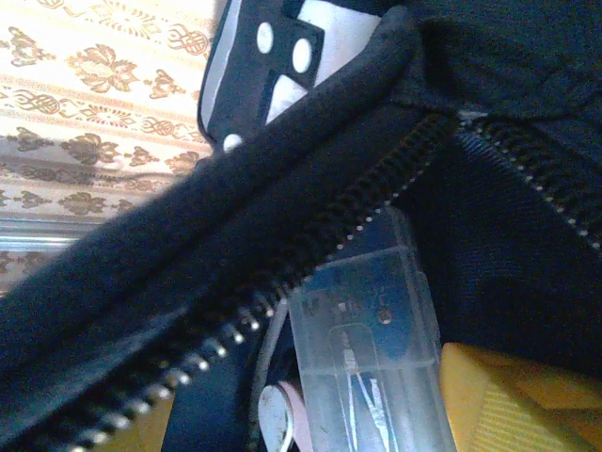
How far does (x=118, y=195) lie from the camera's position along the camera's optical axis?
0.62m

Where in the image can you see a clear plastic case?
(372, 349)

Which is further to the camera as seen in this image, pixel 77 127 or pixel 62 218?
pixel 62 218

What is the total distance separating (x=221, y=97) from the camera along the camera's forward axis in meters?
0.25

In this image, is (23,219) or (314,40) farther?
(23,219)

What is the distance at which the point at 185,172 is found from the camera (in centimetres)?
60.0

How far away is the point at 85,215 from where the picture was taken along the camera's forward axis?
2.111ft

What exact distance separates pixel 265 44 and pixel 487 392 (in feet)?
0.62

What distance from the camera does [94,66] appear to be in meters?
0.40

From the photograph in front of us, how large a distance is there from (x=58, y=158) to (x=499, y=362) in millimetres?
599

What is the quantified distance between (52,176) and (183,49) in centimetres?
30.3

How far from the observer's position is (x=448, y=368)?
3.44 inches

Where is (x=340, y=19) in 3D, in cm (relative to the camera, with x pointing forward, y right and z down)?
(14.7, 1.5, -8.3)

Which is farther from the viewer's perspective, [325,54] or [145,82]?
[145,82]

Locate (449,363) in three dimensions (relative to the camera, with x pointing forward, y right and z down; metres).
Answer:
(0.087, 0.034, 0.033)

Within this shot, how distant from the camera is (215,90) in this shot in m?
0.26

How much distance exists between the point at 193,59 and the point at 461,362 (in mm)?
436

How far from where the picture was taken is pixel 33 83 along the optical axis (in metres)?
0.41
